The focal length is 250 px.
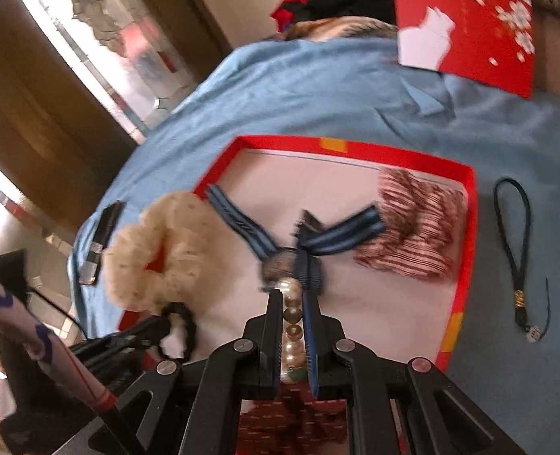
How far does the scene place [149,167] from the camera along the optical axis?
407mm

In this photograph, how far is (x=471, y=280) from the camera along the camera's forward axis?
0.139 meters

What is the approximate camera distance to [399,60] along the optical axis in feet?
1.038

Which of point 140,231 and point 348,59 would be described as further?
point 348,59

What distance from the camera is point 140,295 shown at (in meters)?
0.192

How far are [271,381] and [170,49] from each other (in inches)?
42.04

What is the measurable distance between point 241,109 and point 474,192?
1.232ft

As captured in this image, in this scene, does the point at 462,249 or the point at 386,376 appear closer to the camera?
the point at 386,376

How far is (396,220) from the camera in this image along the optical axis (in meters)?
0.156

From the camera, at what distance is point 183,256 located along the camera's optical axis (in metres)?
0.204

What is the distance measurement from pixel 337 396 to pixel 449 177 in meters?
0.197

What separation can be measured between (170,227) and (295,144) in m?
0.151

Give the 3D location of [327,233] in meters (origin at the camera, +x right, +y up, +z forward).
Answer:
(0.032, -0.004, 0.164)

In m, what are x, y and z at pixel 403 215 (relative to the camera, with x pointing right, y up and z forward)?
(0.085, 0.009, 0.157)

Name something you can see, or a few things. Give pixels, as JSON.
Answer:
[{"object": "gold bead", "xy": [519, 299]}]

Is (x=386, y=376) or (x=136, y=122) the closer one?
(x=386, y=376)

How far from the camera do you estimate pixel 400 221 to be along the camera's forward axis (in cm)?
15.5

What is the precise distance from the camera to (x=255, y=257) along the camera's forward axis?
0.685 ft
